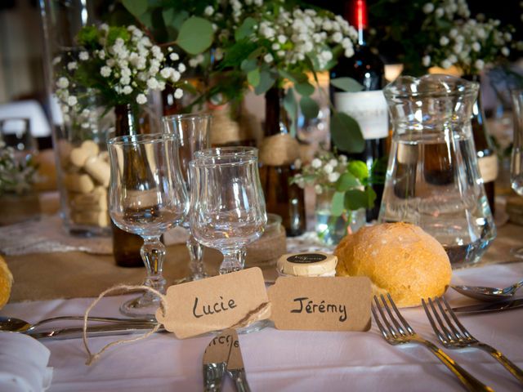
Relative to the camera, the kraft paper place card at (213, 302) sits at a depth of 74.8 cm.
Measured from the camera, the bread roll at (396, 261) is 78.4 cm away.
Side to side, the width of the wine glass at (146, 202) is about 6.8 cm.
Between the brown glass bottle at (119, 235) and the flower arrangement at (114, 70), the distance is 19.4 cm.
Taking its longest dimension, the kraft paper place card at (213, 302) measures about 8.9 cm.
The length of the wine glass at (146, 202) is about 15.5 cm.
The brown glass bottle at (119, 235) lies at roughly 99.7 cm from the camera.
